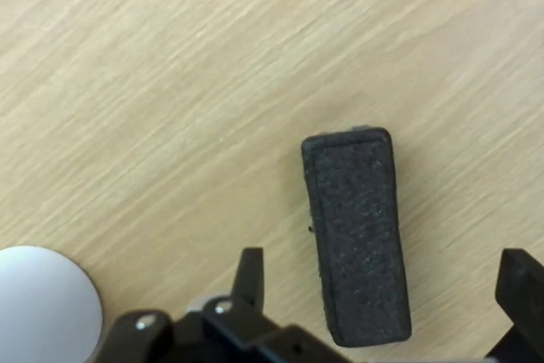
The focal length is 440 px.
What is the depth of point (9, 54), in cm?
25.8
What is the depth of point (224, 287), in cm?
28.3
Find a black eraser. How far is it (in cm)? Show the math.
Location: (348, 158)
Opposite edges: (345, 132), (370, 345)
Size in the image = √((370 - 345)² + (345 - 132)²) = 214 px
Actual size ≈ 12.4 cm
Depth = focal length · actual size / size in the image = 440 · 12.4 / 214 = 25.5 cm
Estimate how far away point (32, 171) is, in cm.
27.0
